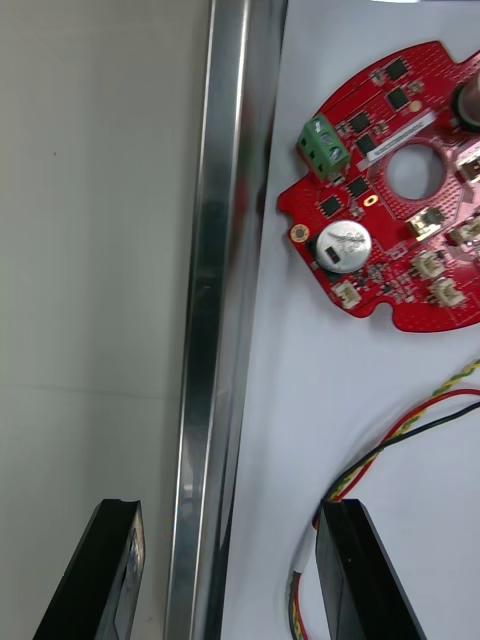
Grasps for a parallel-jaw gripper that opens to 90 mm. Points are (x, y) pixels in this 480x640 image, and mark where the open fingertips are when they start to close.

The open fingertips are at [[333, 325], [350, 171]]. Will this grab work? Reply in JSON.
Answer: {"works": true}

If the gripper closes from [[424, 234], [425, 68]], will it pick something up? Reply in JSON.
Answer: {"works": false, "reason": "misses"}

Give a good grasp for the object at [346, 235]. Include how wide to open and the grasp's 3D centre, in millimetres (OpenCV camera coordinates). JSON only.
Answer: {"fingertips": [[310, 199], [370, 299]], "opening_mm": 38, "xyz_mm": [36, -23, 129]}

